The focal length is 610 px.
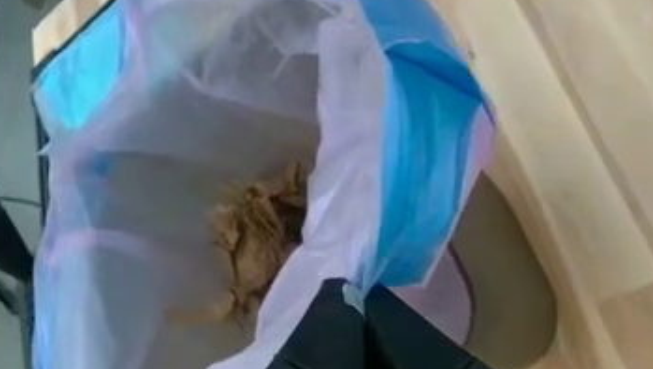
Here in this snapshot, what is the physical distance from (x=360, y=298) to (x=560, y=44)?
411 mm

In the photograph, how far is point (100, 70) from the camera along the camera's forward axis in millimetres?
760

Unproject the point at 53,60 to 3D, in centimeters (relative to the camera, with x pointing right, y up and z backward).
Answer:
(-36.8, 16.5, -80.8)

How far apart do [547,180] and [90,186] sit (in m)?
0.30

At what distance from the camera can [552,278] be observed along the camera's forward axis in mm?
412

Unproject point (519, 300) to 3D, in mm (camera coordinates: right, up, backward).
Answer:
(128, -77, -404)

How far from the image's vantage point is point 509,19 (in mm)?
482

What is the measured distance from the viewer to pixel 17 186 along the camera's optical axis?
2.37 metres

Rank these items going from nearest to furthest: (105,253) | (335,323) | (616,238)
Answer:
(335,323), (105,253), (616,238)

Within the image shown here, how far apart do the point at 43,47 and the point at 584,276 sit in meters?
0.82

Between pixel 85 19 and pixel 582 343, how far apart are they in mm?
758

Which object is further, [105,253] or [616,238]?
[616,238]

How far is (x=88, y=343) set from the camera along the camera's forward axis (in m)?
0.26

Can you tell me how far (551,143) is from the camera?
0.44 metres

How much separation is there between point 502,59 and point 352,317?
16.80 inches

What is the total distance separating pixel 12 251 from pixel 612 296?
14.09 inches

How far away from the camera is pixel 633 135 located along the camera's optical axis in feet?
1.34

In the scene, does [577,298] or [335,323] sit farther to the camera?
[577,298]

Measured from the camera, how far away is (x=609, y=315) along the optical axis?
386 millimetres

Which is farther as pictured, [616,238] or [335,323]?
[616,238]

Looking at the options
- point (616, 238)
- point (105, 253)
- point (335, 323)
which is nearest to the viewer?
point (335, 323)

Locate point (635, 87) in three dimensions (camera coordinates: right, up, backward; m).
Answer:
(0.207, 0.065, -0.415)

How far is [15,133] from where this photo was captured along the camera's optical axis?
8.148ft
